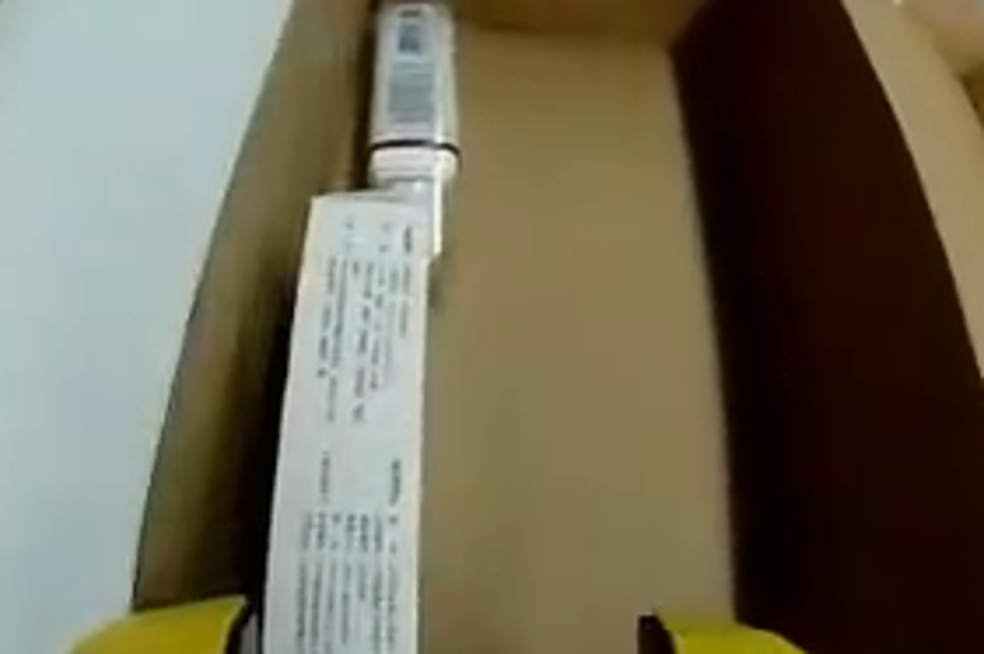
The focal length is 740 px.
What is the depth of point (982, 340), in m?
0.129
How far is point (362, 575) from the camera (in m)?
0.122
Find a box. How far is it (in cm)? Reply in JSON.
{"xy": [351, 438], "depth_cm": 13.6}
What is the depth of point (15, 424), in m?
0.194
